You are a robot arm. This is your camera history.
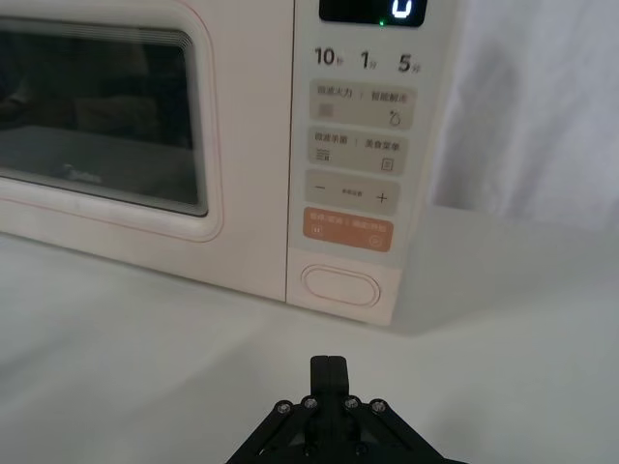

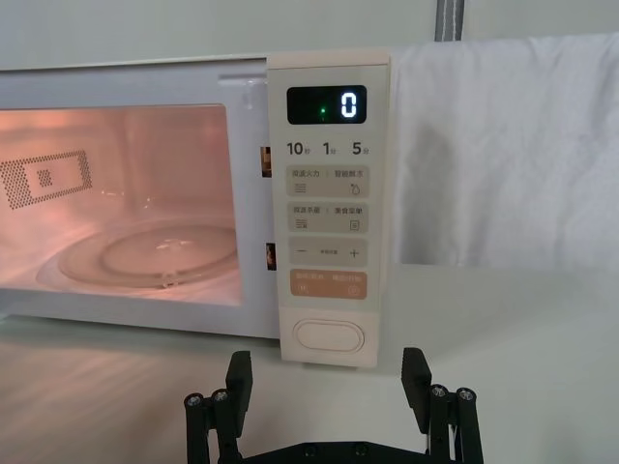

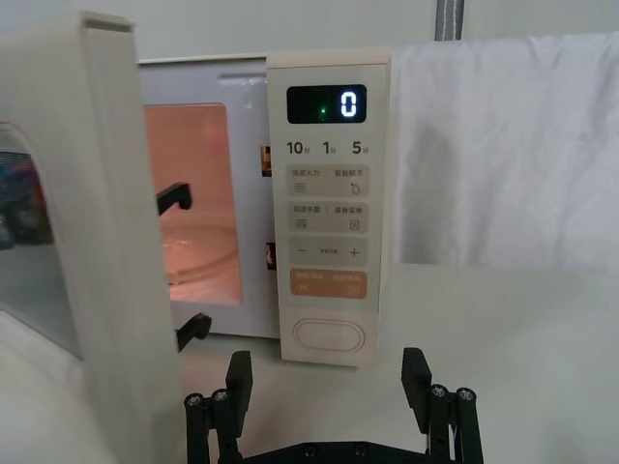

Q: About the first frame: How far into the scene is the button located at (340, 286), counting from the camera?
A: 27.2 centimetres
